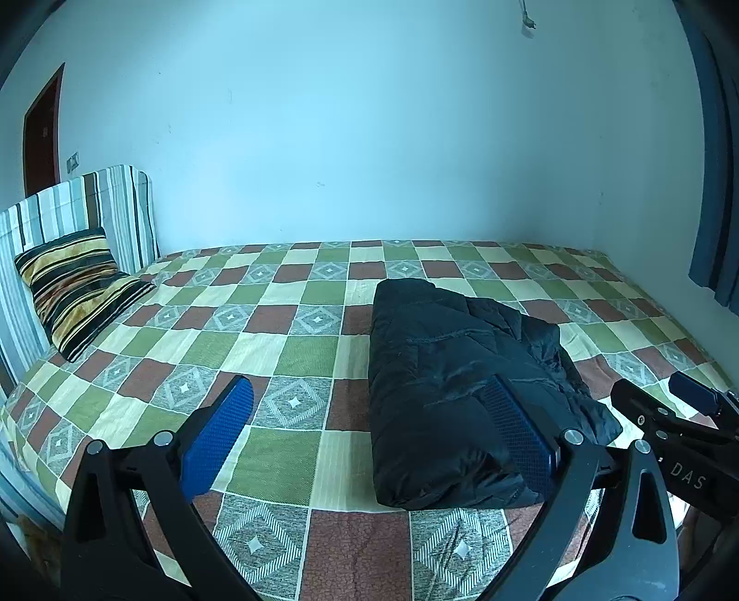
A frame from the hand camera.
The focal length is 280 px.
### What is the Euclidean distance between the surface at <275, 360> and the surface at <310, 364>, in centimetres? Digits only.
6.1

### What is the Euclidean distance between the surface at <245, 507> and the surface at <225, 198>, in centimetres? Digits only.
97.0

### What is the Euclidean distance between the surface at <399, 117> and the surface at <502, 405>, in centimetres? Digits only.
88.8

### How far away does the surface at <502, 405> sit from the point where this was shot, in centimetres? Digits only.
9.5

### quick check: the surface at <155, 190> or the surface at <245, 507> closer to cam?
surface at <245, 507>

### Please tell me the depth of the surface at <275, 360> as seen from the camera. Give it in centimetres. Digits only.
44.8

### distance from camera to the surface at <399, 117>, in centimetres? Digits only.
74.8

